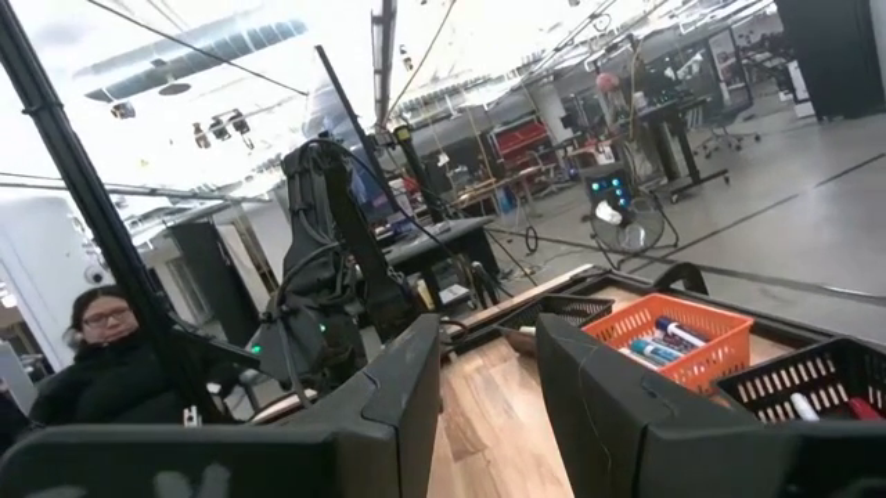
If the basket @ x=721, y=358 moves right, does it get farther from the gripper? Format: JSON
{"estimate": true}
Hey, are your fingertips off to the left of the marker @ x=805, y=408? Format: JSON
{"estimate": true}
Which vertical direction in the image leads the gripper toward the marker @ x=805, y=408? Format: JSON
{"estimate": "down"}
